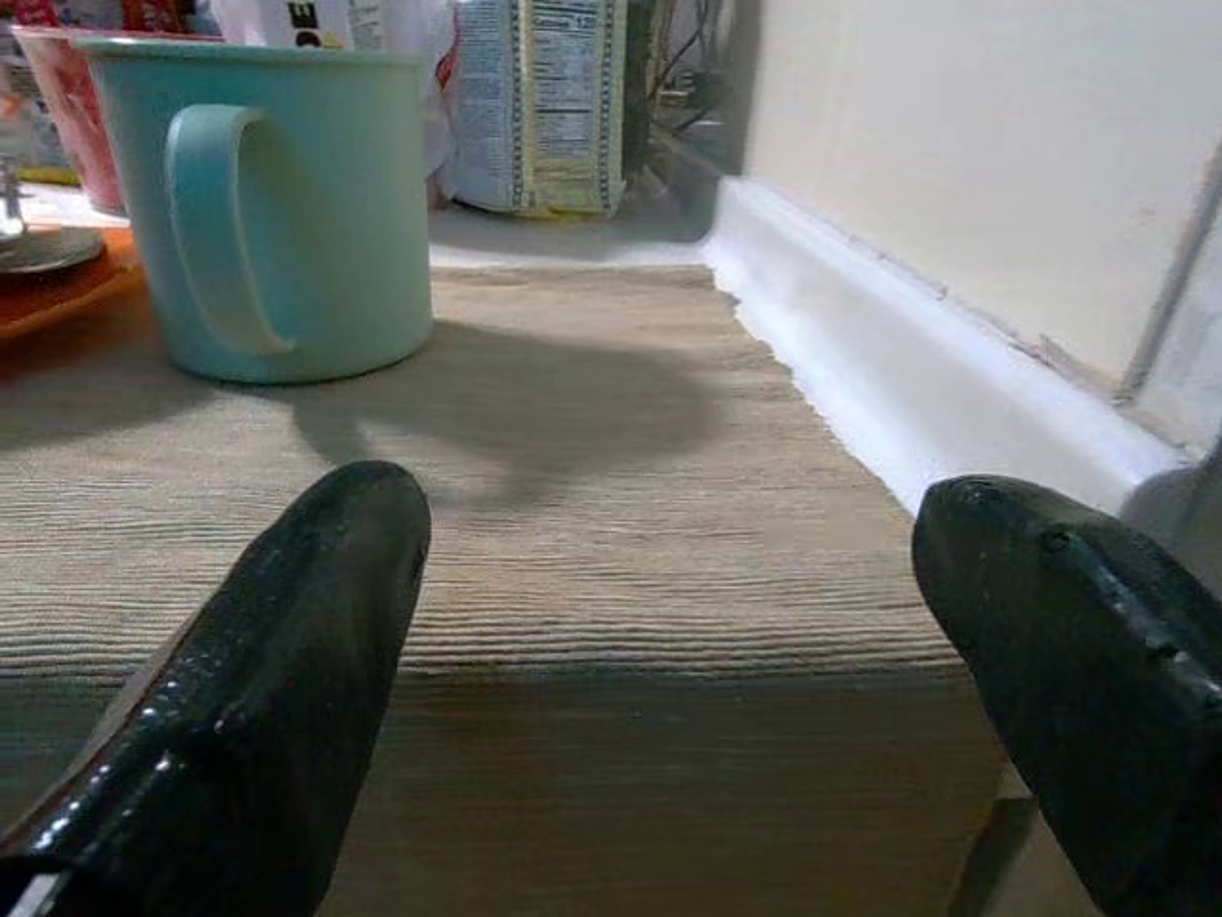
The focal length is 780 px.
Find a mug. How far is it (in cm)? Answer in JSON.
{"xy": [268, 193], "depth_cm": 17.2}
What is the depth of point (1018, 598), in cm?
7.8
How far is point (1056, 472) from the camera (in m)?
0.128
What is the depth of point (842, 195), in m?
0.247
